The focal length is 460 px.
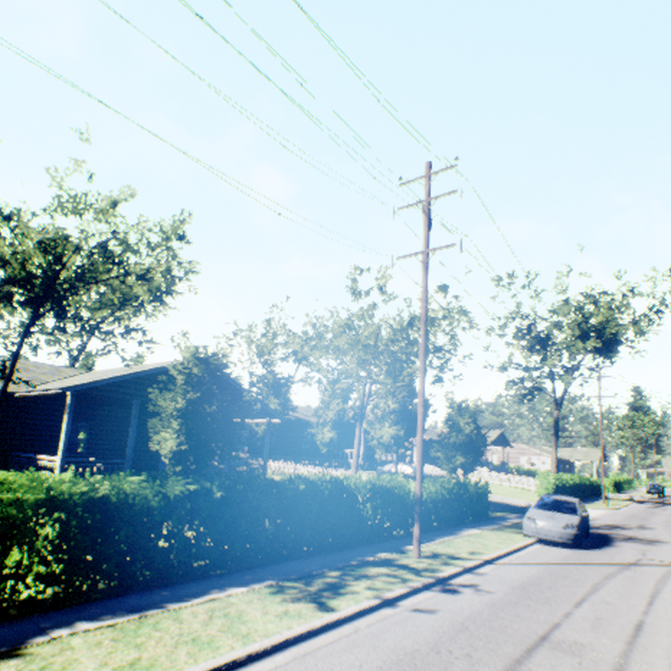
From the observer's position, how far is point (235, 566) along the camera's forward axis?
10.5m

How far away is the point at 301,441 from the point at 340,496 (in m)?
31.4

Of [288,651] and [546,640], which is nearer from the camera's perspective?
[288,651]

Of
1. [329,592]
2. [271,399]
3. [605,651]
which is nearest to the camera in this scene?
[605,651]

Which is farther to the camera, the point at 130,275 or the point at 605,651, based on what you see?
the point at 130,275

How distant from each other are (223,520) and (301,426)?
3496 cm

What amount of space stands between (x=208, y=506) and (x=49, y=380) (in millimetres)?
15748

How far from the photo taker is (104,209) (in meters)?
10.3

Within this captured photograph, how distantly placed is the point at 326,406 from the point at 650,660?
1041 inches

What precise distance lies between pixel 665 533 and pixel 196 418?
22.1 metres

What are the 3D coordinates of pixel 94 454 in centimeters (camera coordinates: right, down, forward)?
(-1160, 586, 2181)

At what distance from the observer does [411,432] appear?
2992 cm

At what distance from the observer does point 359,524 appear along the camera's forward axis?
1382cm

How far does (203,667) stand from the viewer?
17.3 ft

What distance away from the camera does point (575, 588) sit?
33.6ft

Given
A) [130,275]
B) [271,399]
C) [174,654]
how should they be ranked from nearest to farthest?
[174,654], [130,275], [271,399]

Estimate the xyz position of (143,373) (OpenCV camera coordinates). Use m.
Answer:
(-7.73, 1.67, 18.51)

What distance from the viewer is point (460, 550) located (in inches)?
528

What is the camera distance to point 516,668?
5892 mm

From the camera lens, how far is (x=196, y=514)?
9659mm

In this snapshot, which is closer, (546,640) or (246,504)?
(546,640)

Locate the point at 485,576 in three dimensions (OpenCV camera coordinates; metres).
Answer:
(3.74, 6.07, 10.92)

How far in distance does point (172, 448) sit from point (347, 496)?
610 centimetres
